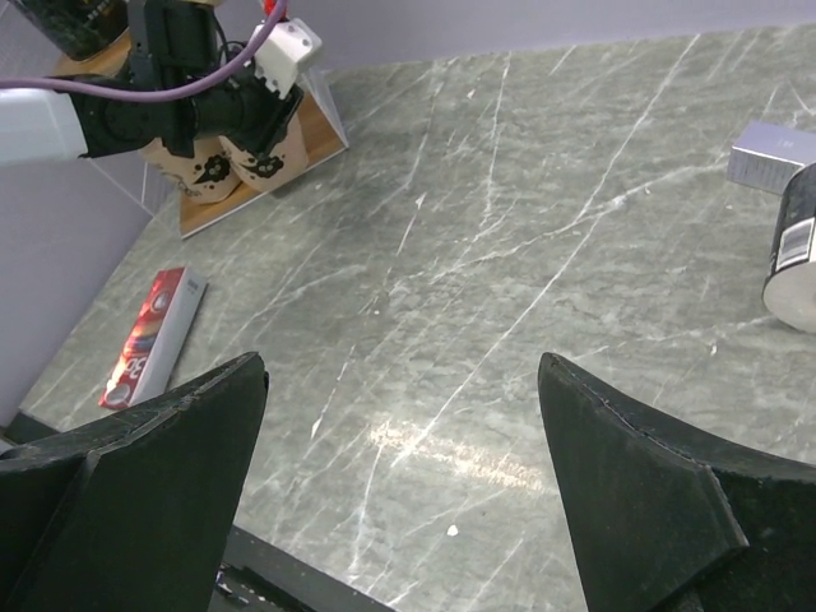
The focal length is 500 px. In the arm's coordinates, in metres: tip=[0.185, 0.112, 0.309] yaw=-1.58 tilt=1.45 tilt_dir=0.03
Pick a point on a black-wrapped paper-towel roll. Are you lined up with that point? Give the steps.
Black-wrapped paper-towel roll: at (788, 293)
Spot straight below the gripper: (559, 524)
Offset right in the picture ≈ 0.194 m
Offset up in the picture ≈ 0.139 m
Picture right, in the arm's axes = (cos(yaw), sin(yaw)) = (cos(-1.58), sin(-1.58)) = (-0.009, -1.000)
Picture up, in the arm's axes = (-sin(yaw), cos(yaw)) = (1.000, -0.009)
Move = offset right × picture right + offset up × picture up = 0.194 × (-0.009, -1.000) + 0.139 × (1.000, -0.009) = (0.137, -0.195) m
Target = tip + move = (0.185, 0.112) + (0.137, -0.195) = (0.322, -0.083) m
Length of the move = √(0.137² + (-0.195)²) = 0.238 m
Lined up (within 0.02 m)? 0.238 ≥ 0.02, so no
